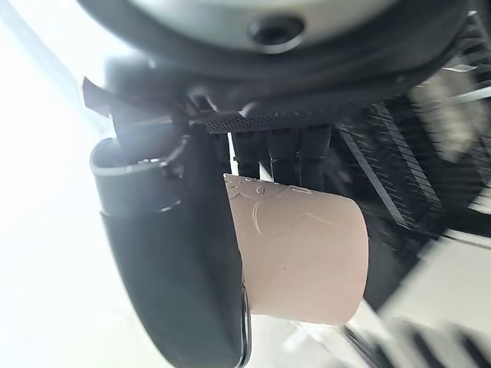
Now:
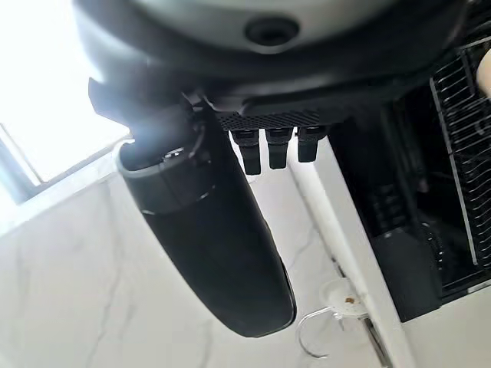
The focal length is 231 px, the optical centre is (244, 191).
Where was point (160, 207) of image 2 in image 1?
on the gripper
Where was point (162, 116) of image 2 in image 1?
moved
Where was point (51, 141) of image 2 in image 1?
out of view
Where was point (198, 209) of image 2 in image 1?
on the gripper
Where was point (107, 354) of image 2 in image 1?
out of view
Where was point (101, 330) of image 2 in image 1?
out of view
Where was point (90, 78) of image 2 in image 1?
on the gripper
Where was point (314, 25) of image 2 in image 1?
on the gripper
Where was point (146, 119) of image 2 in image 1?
moved
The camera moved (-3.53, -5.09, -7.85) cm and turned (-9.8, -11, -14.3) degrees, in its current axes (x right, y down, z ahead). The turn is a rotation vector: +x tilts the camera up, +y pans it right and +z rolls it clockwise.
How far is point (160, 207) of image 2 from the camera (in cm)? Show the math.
Match in image 1: it moves with the camera, so can't triangulate
Estimated depth ~ 6.2 cm
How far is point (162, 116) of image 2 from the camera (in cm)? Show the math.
Match in image 1: it moved, so can't triangulate
Estimated depth ~ 5.7 cm
